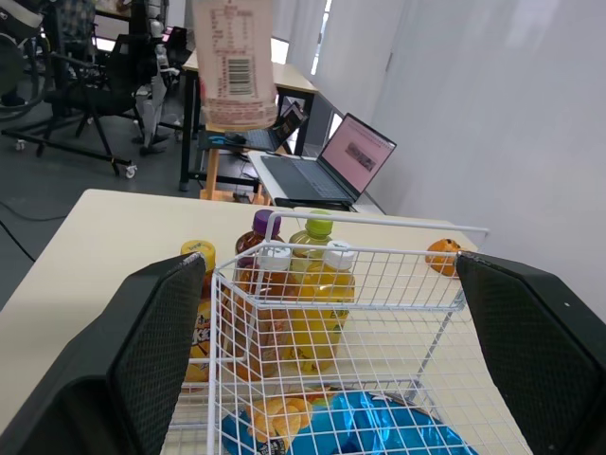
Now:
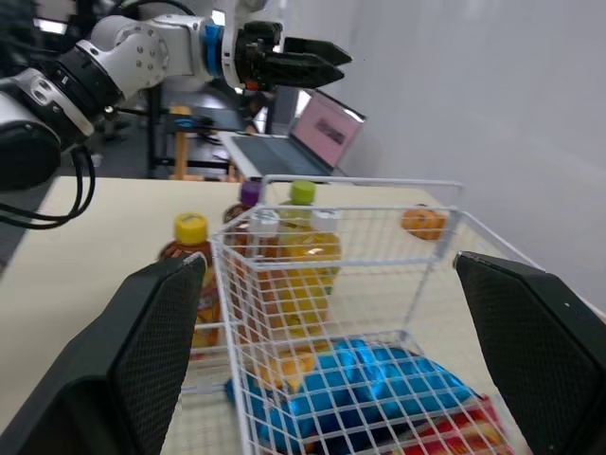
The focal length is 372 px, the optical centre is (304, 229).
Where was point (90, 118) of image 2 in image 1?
moved
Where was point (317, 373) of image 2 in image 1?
[308, 434]
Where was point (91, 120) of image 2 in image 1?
moved
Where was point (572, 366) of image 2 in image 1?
on the gripper
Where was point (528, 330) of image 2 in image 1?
on the gripper
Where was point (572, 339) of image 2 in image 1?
on the gripper
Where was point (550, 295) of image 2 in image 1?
on the gripper
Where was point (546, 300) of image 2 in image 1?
on the gripper
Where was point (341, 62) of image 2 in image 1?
moved
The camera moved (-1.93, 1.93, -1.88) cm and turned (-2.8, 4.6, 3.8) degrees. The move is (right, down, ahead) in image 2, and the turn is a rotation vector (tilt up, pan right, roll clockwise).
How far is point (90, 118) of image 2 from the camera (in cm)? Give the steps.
In image 1: it moved, so can't triangulate
Depth ~ 33.4 cm
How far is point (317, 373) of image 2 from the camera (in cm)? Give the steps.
In image 1: (308, 434)
Lens distortion: small
Corrected for the turn = (308, 434) rotated by (2.8, -4.6, -3.8) degrees = (291, 411)
Shift in y = 411 - 373 = 38 px
Pixels from centre = 411 - 229 = 182 px
Depth = (focal length * move down - pixels from centre * move ahead) / shift = (372 * 1.93 - 182 * (-1.88)) / 38 = (717.96 - (-342.16)) / 38 = 1060.12 / 38 = 27.9 cm
